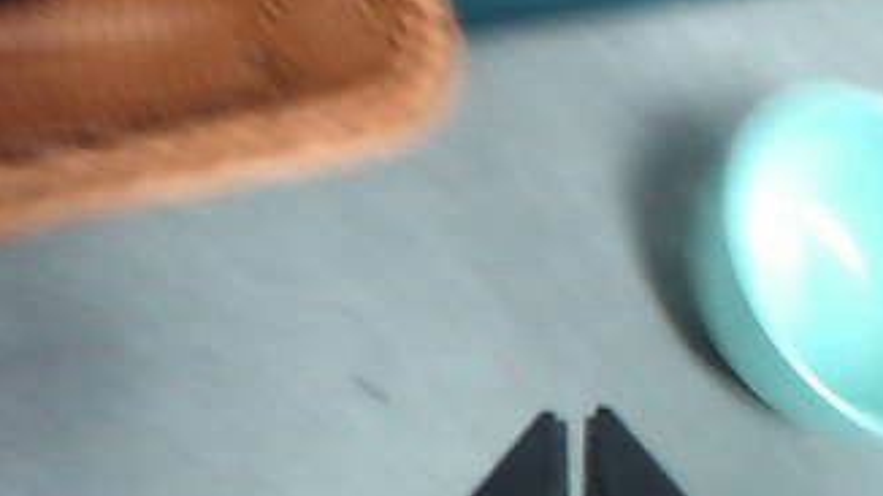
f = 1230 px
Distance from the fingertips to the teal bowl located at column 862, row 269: 35.7cm.
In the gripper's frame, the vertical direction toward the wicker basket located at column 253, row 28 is down.
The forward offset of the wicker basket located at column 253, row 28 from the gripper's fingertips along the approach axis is 25.7cm.
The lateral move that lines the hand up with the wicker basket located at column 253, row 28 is 10.0cm to the left.
